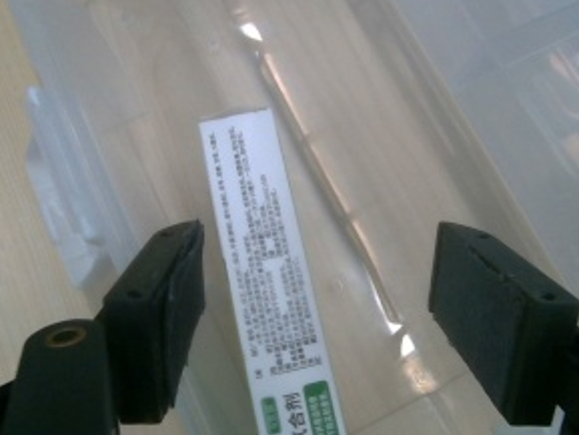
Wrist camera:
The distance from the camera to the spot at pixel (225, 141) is 151 mm.
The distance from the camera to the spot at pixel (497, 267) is 80 mm.
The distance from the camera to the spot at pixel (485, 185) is 251 mm.
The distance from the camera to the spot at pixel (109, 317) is 69 mm.
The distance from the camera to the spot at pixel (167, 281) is 77 mm.
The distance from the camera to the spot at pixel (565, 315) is 70 mm.
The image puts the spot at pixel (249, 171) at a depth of 148 mm.
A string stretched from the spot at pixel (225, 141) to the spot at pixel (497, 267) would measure 99 mm.
